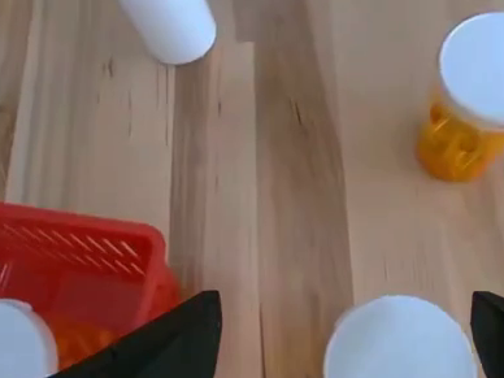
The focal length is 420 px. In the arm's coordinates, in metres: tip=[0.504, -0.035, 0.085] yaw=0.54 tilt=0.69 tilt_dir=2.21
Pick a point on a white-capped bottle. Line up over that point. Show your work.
White-capped bottle: pixel (399, 373)
Where the gripper would land: (353, 316)
Offset right in the image ≈ 0.013 m
Offset up in the image ≈ -0.017 m
Image right, in the arm's axes = (cos(yaw), sin(yaw)) = (cos(0.54), sin(0.54)) = (0.858, 0.514)
Image up, in the arm's axes = (-sin(yaw), cos(yaw)) = (-0.514, 0.858)
Move = offset right × image right + offset up × image up = 0.013 × (0.858, 0.514) + (-0.017) × (-0.514, 0.858) = (0.020, -0.008) m
Goal = tip + move = (0.504, -0.035) + (0.020, -0.008) = (0.524, -0.043) m
Length of the move = √(0.020² + (-0.008)²) = 0.022 m
Lined up before moving (within 0.02 m)? 0.022 ≥ 0.02, so no
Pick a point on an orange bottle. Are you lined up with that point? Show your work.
Orange bottle: pixel (494, 91)
Where the gripper would land: (353, 316)
Offset right in the image ≈ 0.052 m
Offset up in the image ≈ 0.076 m
Image right, in the arm's axes = (cos(yaw), sin(yaw)) = (cos(0.54), sin(0.54)) = (0.858, 0.514)
Image up, in the arm's axes = (-sin(yaw), cos(yaw)) = (-0.514, 0.858)
Move = offset right × image right + offset up × image up = 0.052 × (0.858, 0.514) + 0.076 × (-0.514, 0.858) = (0.006, 0.092) m
Goal = tip + move = (0.504, -0.035) + (0.006, 0.092) = (0.510, 0.057) m
Length of the move = √(0.006² + 0.092²) = 0.092 m
Lined up (within 0.02 m)? 0.092 ≥ 0.02, so no
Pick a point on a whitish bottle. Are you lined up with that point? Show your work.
Whitish bottle: pixel (169, 26)
Where the gripper would land: (353, 316)
Offset right in the image ≈ -0.086 m
Offset up in the image ≈ 0.145 m
Image right, in the arm's axes = (cos(yaw), sin(yaw)) = (cos(0.54), sin(0.54)) = (0.858, 0.514)
Image up, in the arm's axes = (-sin(yaw), cos(yaw)) = (-0.514, 0.858)
Move = offset right × image right + offset up × image up = -0.086 × (0.858, 0.514) + 0.145 × (-0.514, 0.858) = (-0.148, 0.080) m
Goal = tip + move = (0.504, -0.035) + (-0.148, 0.080) = (0.356, 0.045) m
Length of the move = √((-0.148)² + 0.080²) = 0.168 m
Lined up (within 0.02 m)? 0.168 ≥ 0.02, so no
